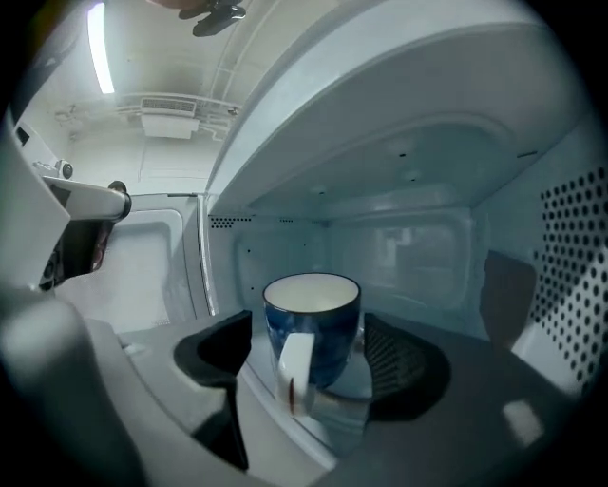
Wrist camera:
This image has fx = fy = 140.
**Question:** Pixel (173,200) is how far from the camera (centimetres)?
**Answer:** Around 15.1 cm.

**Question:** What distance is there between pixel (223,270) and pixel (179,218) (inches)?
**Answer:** Around 3.9 in.

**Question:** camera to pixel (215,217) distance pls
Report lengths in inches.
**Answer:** Around 7.3 in.

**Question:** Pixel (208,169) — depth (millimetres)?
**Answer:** Around 2397 mm.

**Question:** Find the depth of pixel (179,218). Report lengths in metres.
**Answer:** Around 0.159 m.

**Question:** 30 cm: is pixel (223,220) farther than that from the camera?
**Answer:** No.

